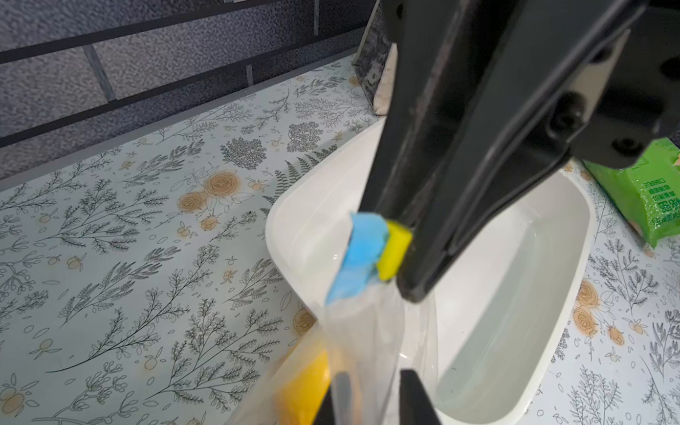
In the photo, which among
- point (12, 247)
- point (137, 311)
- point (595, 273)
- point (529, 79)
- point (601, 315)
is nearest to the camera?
point (529, 79)

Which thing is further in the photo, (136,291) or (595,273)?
(595,273)

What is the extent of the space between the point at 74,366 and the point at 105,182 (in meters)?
0.199

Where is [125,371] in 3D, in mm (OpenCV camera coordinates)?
(-184, 128, 310)

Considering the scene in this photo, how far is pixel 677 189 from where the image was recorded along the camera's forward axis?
1.470 ft

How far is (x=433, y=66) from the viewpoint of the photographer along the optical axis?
67mm

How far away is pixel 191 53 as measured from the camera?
49.5cm

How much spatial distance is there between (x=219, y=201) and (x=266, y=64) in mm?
294

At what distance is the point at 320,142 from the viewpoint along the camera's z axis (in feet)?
1.659

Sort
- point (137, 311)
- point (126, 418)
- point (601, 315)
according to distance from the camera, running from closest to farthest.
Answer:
1. point (126, 418)
2. point (137, 311)
3. point (601, 315)

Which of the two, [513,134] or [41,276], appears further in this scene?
[41,276]

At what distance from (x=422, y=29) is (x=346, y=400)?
7.8 centimetres

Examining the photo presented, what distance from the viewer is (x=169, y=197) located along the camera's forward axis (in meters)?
0.418

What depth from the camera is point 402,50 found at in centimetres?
7.1

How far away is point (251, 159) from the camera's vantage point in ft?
1.545

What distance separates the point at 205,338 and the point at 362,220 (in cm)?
31.3

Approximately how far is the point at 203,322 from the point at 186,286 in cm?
4.3

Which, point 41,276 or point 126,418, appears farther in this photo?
point 41,276

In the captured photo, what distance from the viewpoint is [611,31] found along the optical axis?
58 mm

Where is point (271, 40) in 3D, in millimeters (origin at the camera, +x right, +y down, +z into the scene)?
(-116, -280, 575)

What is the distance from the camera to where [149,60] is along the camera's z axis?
462 mm

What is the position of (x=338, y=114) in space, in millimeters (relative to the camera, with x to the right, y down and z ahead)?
(-1, -156, 554)

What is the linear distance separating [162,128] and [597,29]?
52.5 cm
